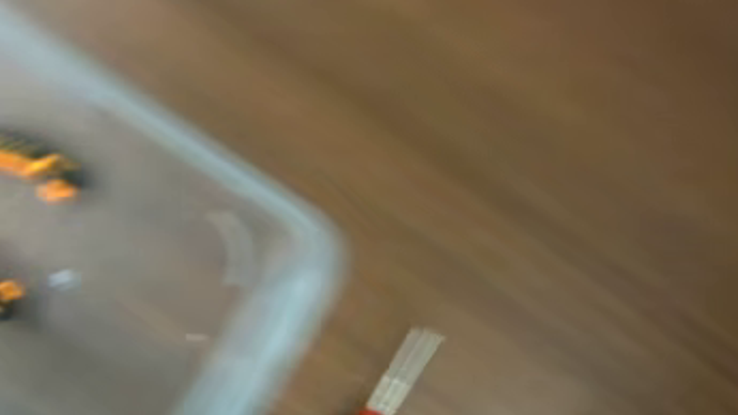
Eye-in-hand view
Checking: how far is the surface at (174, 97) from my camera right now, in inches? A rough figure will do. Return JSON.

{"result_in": 14}

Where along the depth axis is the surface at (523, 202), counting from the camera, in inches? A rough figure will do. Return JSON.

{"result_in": 15}

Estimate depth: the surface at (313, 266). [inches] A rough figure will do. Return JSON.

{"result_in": 14}

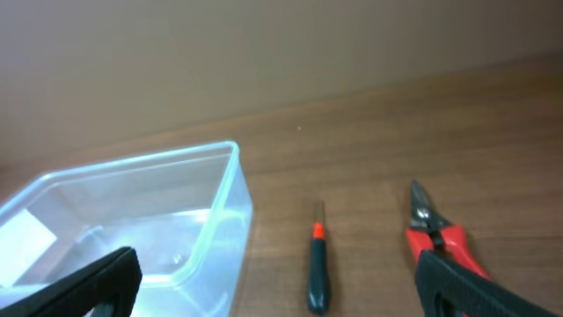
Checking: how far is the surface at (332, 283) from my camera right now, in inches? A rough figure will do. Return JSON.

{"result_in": 11}

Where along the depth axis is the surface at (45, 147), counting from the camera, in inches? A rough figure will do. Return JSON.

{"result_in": 30}

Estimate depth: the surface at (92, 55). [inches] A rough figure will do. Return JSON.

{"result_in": 24}

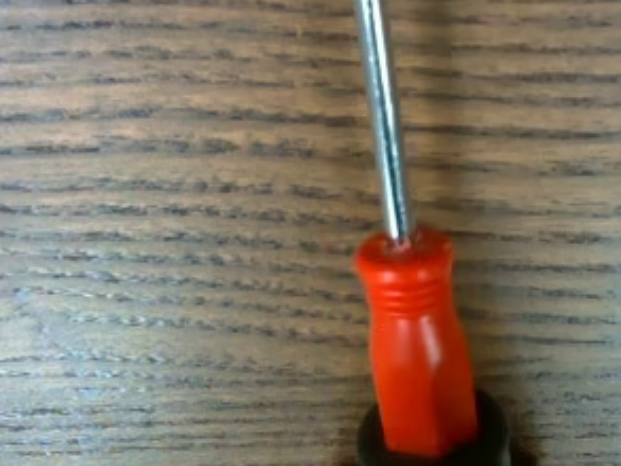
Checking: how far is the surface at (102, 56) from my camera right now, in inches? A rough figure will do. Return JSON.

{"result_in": 3}

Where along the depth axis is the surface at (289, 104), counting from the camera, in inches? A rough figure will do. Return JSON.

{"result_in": 3}

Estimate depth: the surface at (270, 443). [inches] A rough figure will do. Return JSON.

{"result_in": 4}

